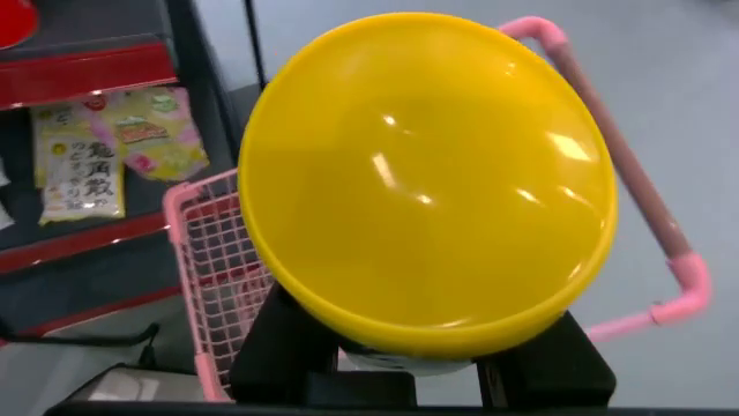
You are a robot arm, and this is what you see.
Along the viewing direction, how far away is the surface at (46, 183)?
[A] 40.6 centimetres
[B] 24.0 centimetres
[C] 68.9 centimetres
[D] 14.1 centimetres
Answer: C
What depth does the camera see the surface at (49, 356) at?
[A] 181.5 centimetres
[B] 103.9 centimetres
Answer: B
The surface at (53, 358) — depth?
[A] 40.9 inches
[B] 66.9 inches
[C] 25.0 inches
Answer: A
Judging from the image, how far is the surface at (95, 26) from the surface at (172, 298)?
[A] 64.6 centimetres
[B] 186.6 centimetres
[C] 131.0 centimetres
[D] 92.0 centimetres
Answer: D
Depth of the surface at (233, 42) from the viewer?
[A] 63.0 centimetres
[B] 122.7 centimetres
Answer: B
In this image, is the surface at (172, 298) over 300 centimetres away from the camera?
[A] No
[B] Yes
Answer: A
